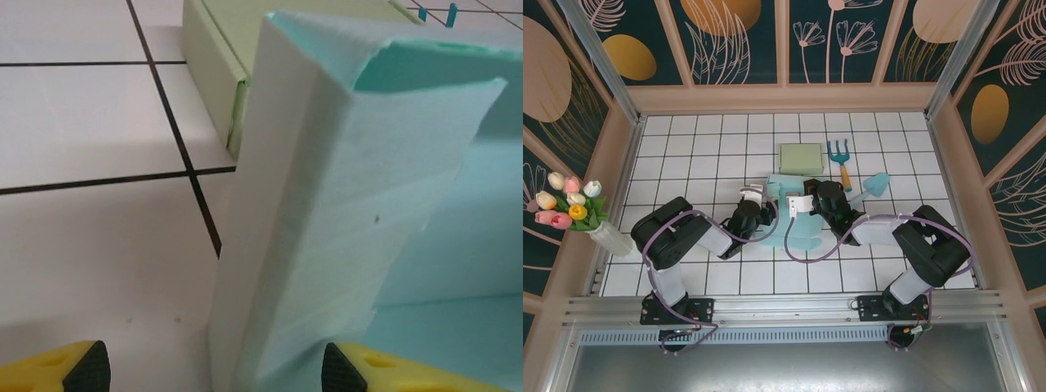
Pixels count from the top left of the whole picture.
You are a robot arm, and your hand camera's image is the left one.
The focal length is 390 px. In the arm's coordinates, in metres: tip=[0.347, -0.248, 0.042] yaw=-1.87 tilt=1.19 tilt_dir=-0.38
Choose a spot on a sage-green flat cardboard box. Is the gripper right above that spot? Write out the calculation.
Sage-green flat cardboard box: at (222, 43)
Going straight down, the gripper lands at: (215, 359)
Offset right in the image ~ 0.003 m
Offset up in the image ~ 0.155 m
Image right, in the arm's axes = (cos(yaw), sin(yaw)) = (cos(-1.87), sin(-1.87)) = (-0.295, -0.956)
Image up, in the arm's axes = (-sin(yaw), cos(yaw)) = (0.956, -0.295)
Move = offset right * image right + offset up * image up = 0.003 * (-0.295, -0.956) + 0.155 * (0.956, -0.295) = (0.147, -0.049) m
New position = tip + move = (0.347, -0.248) + (0.147, -0.049) = (0.494, -0.297) m
Length of the move = sqrt(0.147**2 + (-0.049)**2) = 0.155 m
Lined up (within 0.02 m)? 0.155 >= 0.02, so no
